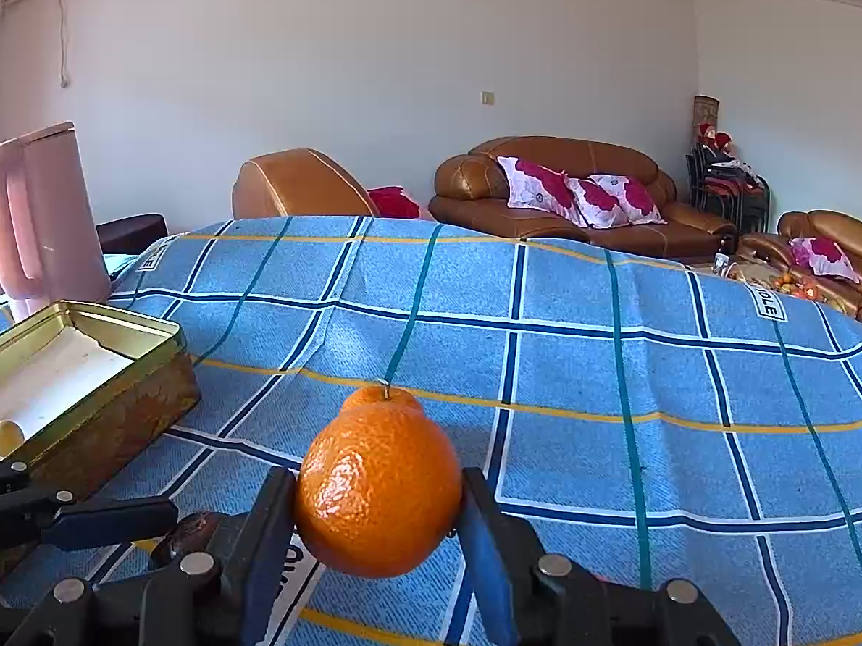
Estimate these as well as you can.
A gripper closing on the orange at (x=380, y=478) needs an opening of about 1.7 inches.
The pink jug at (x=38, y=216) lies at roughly 13.6 inches from the camera.
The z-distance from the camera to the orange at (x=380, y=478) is 3.8 inches.
